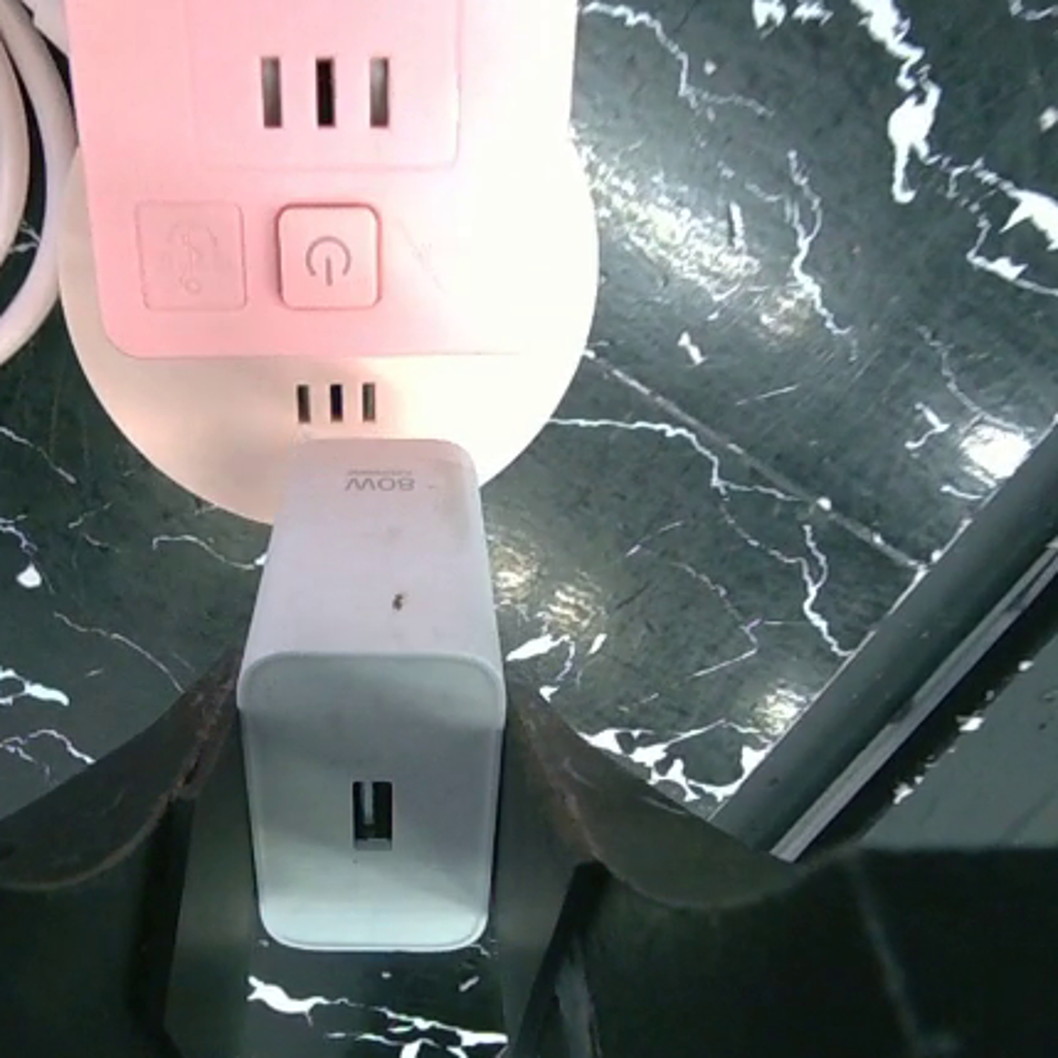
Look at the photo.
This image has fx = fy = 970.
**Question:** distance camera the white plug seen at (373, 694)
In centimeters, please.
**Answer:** 11.1 cm.

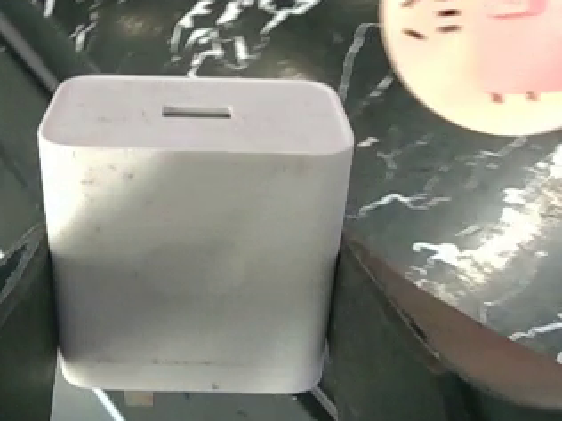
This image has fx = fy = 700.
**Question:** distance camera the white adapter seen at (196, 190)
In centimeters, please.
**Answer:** 11.5 cm.

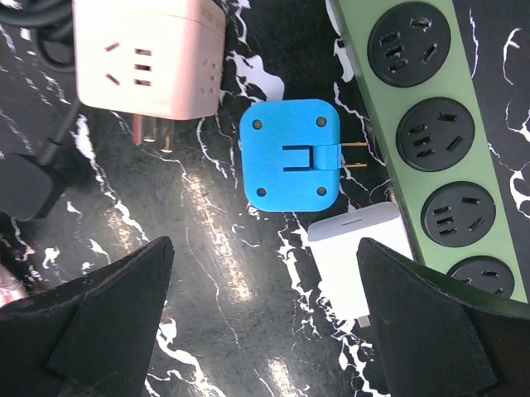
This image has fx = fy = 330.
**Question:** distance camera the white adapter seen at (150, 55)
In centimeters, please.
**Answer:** 14.0 cm.

